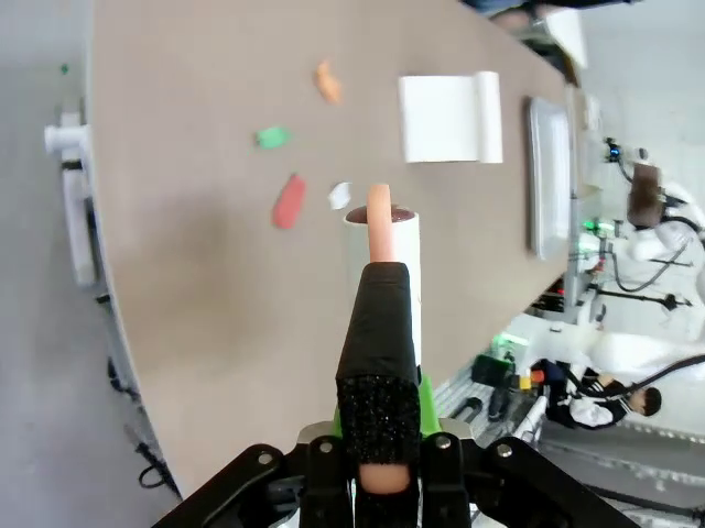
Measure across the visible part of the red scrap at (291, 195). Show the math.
Actual span ≈ 4.9 cm
Opposite edges: (279, 227), (299, 177)
Span in pixels = √((299 - 279)² + (227 - 177)²) = 54 px
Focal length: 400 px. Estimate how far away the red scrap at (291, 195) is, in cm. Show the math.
Depth = focal length · actual span / span in pixels = 400 · 4.9 / 54 = 36.3 cm
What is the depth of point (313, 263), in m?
0.37
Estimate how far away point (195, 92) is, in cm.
26.2
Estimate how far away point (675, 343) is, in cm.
77.8
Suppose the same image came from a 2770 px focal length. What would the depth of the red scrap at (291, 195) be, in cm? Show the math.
Depth = focal length · actual span / span in pixels = 2770 · 4.9 / 54 = 251.4 cm
